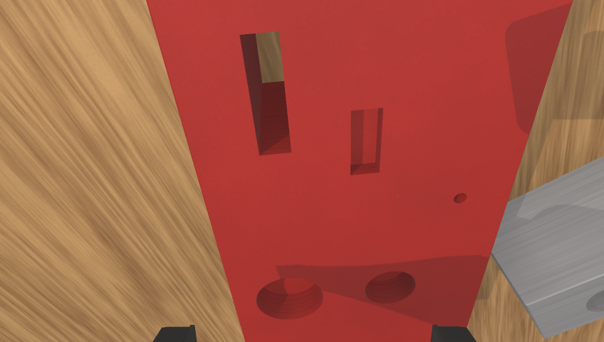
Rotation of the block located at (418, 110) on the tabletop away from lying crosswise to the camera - 86 deg
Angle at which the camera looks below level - 55 deg
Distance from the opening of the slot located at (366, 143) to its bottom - 5 millimeters
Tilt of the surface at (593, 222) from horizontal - 90 deg
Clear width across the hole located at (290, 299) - 26 millimeters
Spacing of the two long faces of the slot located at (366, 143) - 9 millimeters
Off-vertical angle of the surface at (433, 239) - 90 deg
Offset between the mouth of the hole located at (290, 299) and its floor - 12 millimeters
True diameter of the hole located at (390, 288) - 20 millimeters
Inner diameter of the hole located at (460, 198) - 4 millimeters
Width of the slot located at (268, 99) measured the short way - 9 millimeters
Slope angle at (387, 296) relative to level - 90 deg
